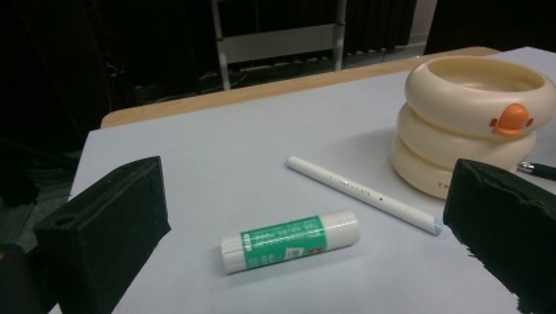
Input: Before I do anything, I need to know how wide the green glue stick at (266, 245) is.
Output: I'd estimate 2.4 cm.
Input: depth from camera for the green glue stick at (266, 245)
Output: Depth: 19.0 cm.
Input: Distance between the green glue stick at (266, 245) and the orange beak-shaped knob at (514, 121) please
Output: I get 18.1 cm.
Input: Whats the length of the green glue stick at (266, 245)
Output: I make the green glue stick at (266, 245) about 9.5 cm.
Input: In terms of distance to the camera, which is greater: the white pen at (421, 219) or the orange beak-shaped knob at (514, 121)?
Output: Farther: the white pen
